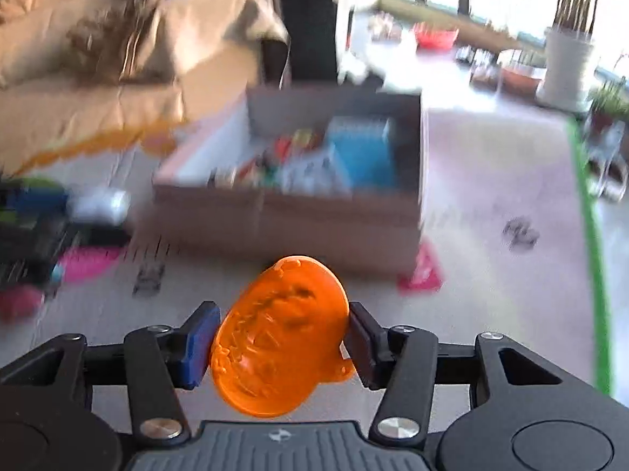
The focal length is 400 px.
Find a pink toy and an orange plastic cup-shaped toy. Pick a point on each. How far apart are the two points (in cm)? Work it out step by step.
Pink toy: at (10, 304), depth ~ 28.9 cm
Orange plastic cup-shaped toy: at (283, 344), depth ~ 12.2 cm
Gap across the image ~ 23.8 cm
Depth gap = 28.9 - 12.2 = 16.7 cm
Total distance = sqrt(gap across the image**2 + depth gap**2) = sqrt(23.8**2 + 16.7**2) = 29.1 cm
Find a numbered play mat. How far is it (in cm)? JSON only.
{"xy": [491, 293], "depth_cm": 24.9}
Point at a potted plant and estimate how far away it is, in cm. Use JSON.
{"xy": [563, 66], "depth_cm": 138.9}
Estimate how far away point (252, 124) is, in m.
0.441
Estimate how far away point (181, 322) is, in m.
0.266
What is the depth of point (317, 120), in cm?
41.6
